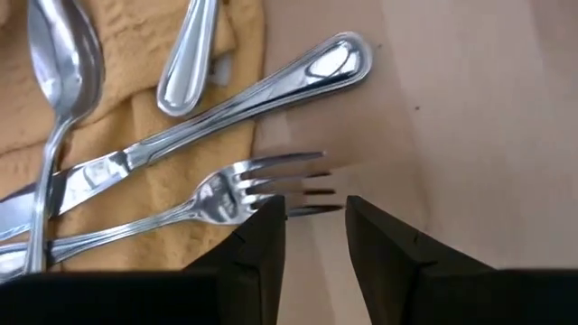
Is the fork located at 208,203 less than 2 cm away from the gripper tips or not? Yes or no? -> No.
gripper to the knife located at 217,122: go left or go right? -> Left.
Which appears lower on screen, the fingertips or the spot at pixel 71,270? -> The spot at pixel 71,270.
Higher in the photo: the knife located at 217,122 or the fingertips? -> The knife located at 217,122.
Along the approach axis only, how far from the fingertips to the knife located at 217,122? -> 0.028 m.
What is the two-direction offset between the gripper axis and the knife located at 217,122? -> Left by 0.041 m and up by 0.026 m.
